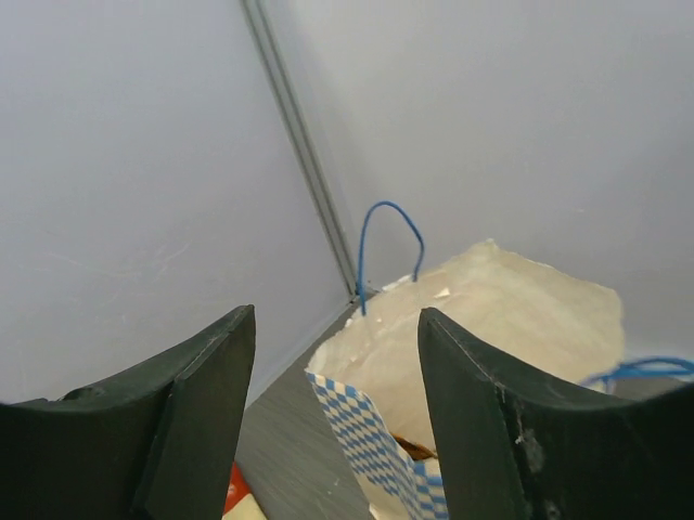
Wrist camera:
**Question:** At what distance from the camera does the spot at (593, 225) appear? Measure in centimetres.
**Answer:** roughly 56.3 cm

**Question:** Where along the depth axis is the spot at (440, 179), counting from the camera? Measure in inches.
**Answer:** roughly 26.9 in

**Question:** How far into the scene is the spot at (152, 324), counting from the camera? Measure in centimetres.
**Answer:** roughly 68.5 cm

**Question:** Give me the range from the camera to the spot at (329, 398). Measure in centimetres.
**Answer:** roughly 40.1 cm

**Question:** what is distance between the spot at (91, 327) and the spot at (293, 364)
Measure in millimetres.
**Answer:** roughly 358 mm

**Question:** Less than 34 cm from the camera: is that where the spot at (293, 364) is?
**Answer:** no

